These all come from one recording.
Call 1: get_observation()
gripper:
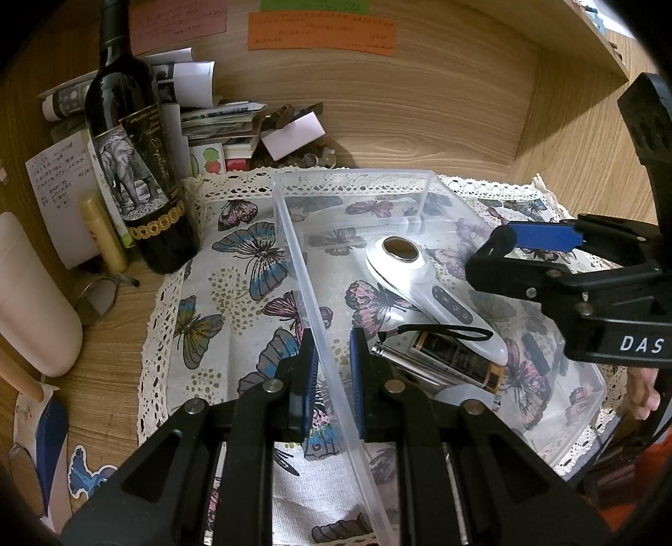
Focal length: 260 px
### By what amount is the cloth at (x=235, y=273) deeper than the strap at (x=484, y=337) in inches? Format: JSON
{"result_in": 2.0}

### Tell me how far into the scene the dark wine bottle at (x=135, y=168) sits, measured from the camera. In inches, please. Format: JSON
{"result_in": 5.8}

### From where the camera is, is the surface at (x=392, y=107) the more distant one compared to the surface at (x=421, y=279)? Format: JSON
{"result": true}

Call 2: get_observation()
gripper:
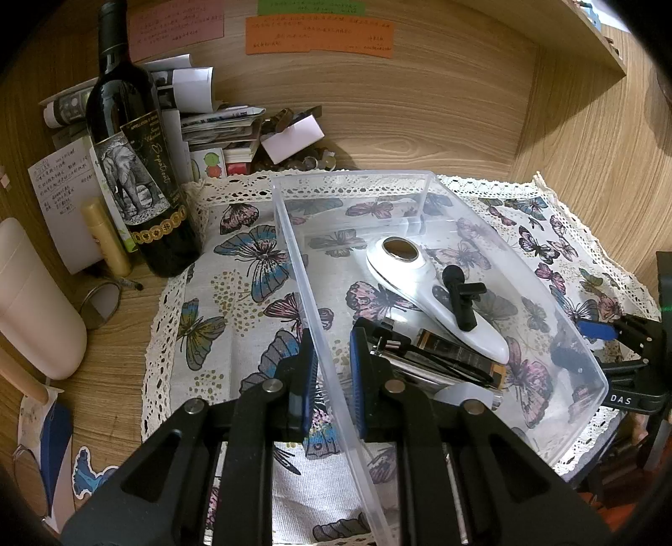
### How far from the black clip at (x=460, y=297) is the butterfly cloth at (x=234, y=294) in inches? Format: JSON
{"result_in": 7.2}

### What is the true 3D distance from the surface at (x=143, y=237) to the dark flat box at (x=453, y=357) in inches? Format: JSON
{"result_in": 11.1}

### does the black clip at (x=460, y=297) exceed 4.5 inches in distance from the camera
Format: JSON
{"result": true}

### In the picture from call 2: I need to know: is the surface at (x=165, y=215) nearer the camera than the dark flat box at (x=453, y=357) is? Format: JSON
{"result": false}

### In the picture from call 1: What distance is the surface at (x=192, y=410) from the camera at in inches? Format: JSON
{"result_in": 2.4}

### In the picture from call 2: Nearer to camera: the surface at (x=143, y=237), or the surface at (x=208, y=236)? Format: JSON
{"result": "surface at (x=143, y=237)"}

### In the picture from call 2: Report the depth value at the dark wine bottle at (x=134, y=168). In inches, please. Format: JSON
{"result_in": 5.9}

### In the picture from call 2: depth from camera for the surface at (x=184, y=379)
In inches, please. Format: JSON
{"result_in": 6.0}

